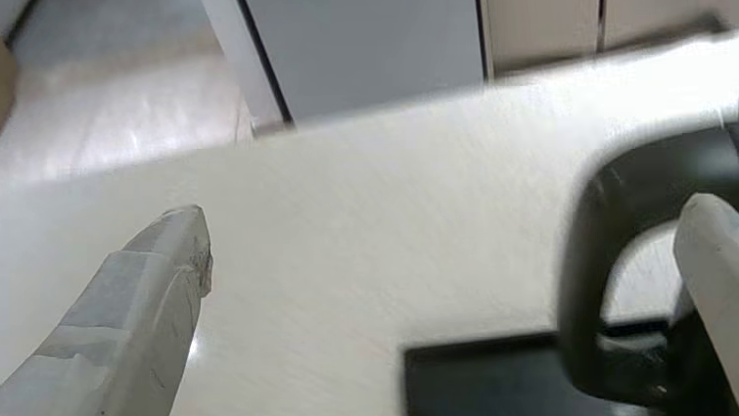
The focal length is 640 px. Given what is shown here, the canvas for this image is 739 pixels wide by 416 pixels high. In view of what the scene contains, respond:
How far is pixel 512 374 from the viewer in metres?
0.431

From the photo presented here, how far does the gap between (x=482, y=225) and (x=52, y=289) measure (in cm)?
40.3

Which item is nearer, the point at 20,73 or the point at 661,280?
the point at 661,280

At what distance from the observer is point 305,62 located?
193.0 centimetres

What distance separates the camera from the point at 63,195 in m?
0.704

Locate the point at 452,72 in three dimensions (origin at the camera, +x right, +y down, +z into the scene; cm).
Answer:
(25.9, -41.1, 198.7)

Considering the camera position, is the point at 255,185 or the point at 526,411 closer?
the point at 526,411

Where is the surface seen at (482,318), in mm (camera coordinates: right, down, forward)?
(86, 84, 473)

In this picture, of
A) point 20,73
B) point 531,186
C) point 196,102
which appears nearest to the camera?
point 531,186

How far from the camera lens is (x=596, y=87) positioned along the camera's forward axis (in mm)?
639

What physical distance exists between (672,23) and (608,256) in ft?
6.820

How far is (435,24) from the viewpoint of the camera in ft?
6.150

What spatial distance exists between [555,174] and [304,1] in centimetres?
139.3

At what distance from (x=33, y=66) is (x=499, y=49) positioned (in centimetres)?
224.7

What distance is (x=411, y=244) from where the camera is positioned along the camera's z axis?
54.4cm

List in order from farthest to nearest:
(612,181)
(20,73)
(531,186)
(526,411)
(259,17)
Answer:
(20,73) > (259,17) > (531,186) > (526,411) > (612,181)

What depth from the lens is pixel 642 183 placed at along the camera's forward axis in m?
0.215

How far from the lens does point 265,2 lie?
179.9 cm

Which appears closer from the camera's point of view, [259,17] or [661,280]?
[661,280]

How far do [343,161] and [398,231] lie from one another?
0.120 meters

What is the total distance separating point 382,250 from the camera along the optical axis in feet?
1.794

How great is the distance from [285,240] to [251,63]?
57.32 inches

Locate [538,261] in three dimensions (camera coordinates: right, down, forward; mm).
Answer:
(135, 43, 500)
